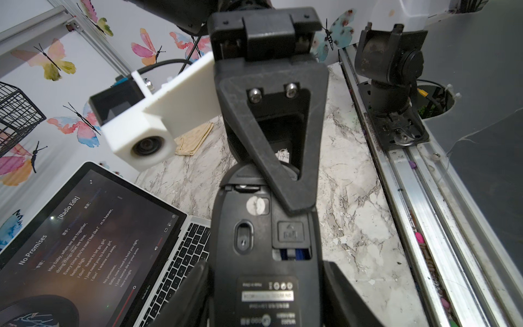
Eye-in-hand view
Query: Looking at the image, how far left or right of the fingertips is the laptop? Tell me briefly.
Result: Roughly 27.1 cm left for the laptop.
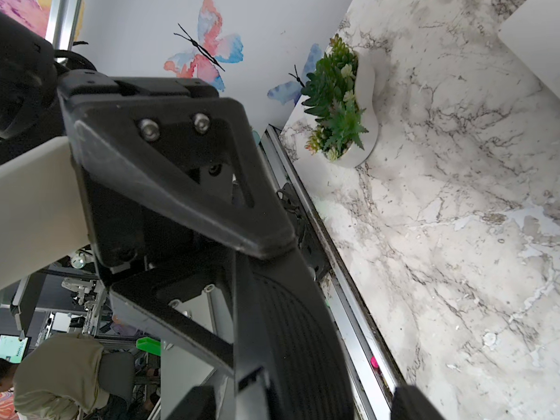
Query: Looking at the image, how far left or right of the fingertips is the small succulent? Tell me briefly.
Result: Roughly 4.4 cm right for the small succulent.
